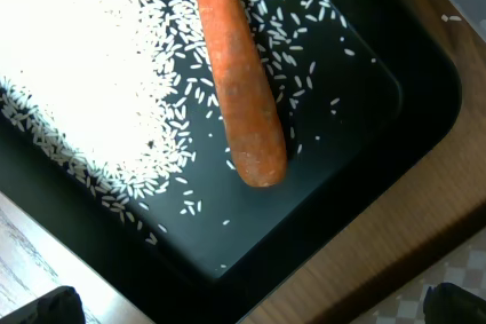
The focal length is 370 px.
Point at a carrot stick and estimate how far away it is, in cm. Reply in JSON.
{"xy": [247, 105], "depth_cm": 18.0}
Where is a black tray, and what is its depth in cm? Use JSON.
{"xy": [194, 300], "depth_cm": 21.6}
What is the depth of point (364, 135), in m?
0.209
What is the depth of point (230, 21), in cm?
17.4
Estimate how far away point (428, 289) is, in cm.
22.9
